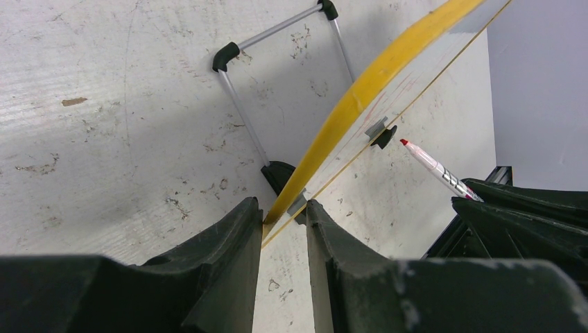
**Question:** How do point [163, 129] and point [327, 263] compare, which is closer to the camera?
A: point [327, 263] B: point [163, 129]
**Answer:** A

**Question:** How far away from the viewer does point [480, 29] sit?
A: 0.188 meters B: 0.578 meters C: 0.330 meters D: 1.014 meters
**Answer:** B

**Question:** Depth reading at point [66, 198]?
A: 0.176 meters B: 0.114 meters C: 0.074 meters D: 0.270 meters
**Answer:** A

**Question:** Which is closer to the camera if you compare point [315, 215] and point [434, 251]?
A: point [434, 251] B: point [315, 215]
**Answer:** B

**Question:** Between point [480, 29] and point [327, 263], what's the distance?
A: 0.690 meters B: 0.317 meters
**Answer:** A

**Question:** need distance point [163, 129] to point [434, 251]
A: 0.469 meters B: 0.979 meters C: 2.043 meters
**Answer:** A

